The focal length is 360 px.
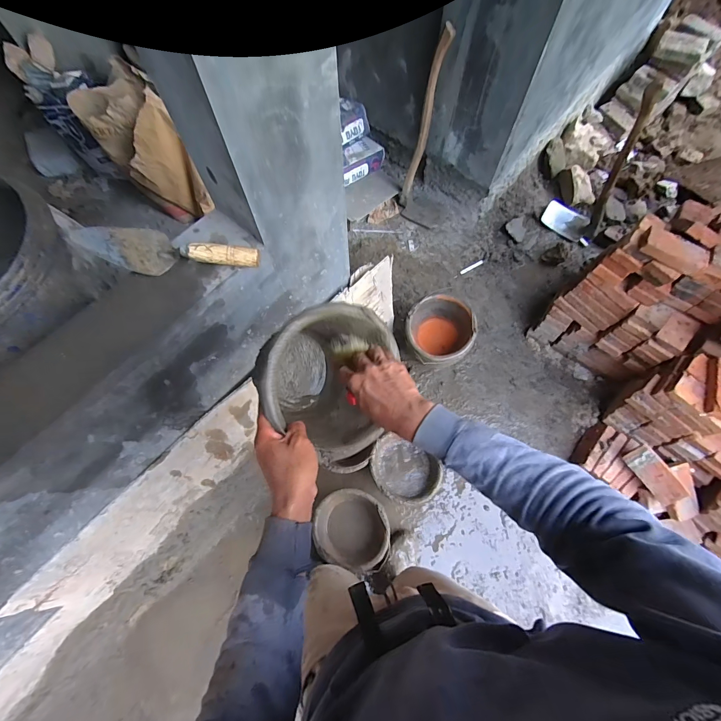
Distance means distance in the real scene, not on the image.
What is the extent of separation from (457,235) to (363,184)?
524 mm

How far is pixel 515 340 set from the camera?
5.272 ft

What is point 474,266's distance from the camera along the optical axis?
1.777 metres

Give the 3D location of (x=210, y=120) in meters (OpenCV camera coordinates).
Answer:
(-0.196, -0.313, 0.469)

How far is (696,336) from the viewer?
1.202m

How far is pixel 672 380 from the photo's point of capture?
112.8 cm

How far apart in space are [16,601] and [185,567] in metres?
0.563

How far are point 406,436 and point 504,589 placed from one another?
3.901 feet

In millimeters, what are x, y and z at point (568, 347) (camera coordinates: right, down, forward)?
(879, -55, 1522)

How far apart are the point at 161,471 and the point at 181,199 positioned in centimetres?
141.3

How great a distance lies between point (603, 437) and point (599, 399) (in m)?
0.203

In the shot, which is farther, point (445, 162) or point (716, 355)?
point (445, 162)

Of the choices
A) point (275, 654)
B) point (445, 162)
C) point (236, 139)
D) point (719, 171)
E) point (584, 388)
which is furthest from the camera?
point (719, 171)

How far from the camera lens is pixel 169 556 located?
1187mm

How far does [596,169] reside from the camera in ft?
6.566

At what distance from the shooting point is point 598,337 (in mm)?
1396

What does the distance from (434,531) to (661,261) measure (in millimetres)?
1177

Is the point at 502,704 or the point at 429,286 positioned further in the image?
the point at 429,286

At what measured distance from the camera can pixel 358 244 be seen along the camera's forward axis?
5.930 ft

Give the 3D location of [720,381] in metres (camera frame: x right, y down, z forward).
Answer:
(1.102, 0.064, 1.103)

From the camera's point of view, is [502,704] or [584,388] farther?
[584,388]

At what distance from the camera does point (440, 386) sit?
1556mm

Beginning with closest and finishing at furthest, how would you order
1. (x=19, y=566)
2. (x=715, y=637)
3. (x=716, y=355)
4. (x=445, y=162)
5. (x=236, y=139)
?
(x=715, y=637) < (x=236, y=139) < (x=19, y=566) < (x=716, y=355) < (x=445, y=162)
